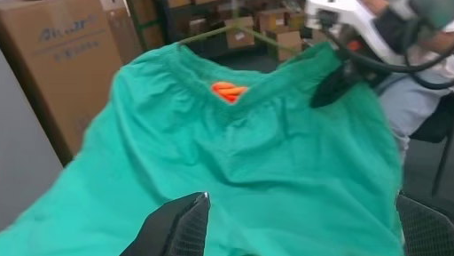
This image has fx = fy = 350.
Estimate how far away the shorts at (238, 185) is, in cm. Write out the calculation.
True size ≈ 40.0 cm
Edges: (52, 185), (400, 185)
Size in pixels = 400 − 52 = 348 px
Depth = focal length × true size ÷ size in pixels = 350 × 40.0 ÷ 348 = 40.2 cm
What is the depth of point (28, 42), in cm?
99.4
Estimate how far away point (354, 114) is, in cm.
36.6
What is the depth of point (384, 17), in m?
0.307
